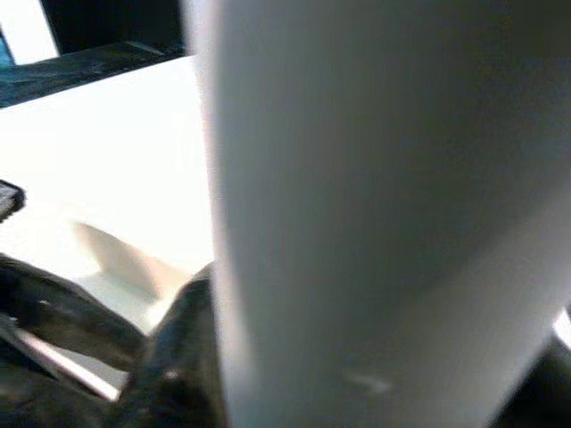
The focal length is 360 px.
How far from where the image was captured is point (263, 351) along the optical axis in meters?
0.062

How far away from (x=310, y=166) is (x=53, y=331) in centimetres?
13.4

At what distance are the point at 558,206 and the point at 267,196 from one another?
0.117ft

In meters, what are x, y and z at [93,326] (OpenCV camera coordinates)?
(-0.071, 0.044, 0.134)

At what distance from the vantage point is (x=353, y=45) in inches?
1.63

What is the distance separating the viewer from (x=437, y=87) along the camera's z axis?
0.040 m

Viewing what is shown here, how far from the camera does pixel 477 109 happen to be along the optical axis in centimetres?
3.9

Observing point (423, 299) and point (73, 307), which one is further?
point (73, 307)

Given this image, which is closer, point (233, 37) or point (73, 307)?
point (233, 37)

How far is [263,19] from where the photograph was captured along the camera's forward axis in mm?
42

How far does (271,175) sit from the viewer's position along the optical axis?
0.049m

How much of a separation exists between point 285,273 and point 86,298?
0.120 metres

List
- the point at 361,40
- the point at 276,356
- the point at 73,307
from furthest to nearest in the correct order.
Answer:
1. the point at 73,307
2. the point at 276,356
3. the point at 361,40

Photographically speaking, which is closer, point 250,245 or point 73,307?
point 250,245

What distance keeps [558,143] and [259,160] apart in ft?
0.113

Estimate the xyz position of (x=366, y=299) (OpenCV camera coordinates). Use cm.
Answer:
(1.2, 1.3, 5.3)

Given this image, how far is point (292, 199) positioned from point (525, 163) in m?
0.028

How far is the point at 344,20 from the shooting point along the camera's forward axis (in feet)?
0.133

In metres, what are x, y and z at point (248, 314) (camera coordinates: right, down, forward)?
(-0.006, 0.018, 0.061)

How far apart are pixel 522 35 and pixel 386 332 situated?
0.042 m

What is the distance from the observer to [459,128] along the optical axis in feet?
0.133

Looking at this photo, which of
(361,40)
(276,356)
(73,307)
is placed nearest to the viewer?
(361,40)

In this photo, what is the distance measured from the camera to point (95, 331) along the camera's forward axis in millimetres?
133
